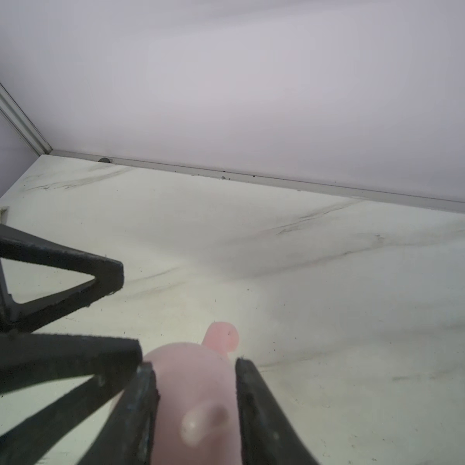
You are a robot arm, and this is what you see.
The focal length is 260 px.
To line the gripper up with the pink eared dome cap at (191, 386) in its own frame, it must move 7 mm down.
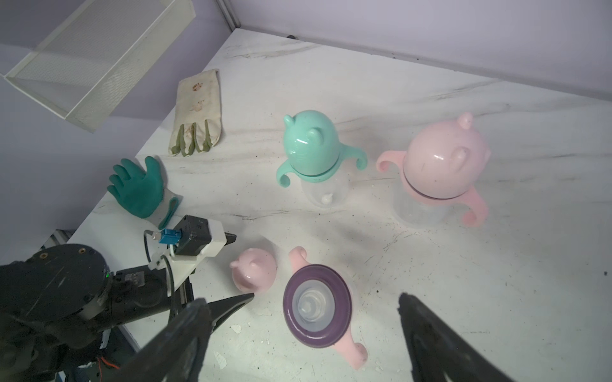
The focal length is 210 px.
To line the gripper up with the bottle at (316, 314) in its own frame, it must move 91 mm down.
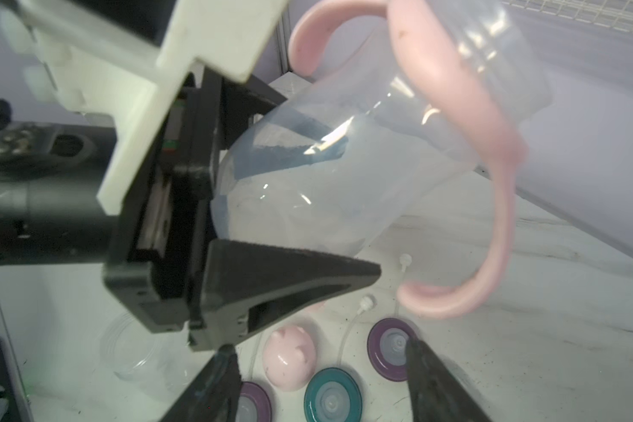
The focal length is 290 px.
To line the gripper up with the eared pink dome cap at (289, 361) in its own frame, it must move 224 mm down.
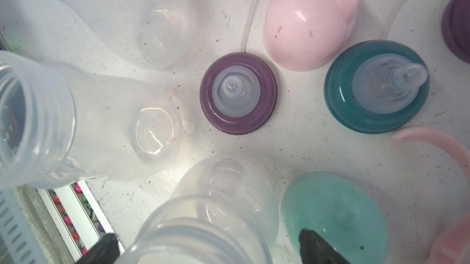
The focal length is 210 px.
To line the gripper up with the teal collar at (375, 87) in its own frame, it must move 43 mm up.
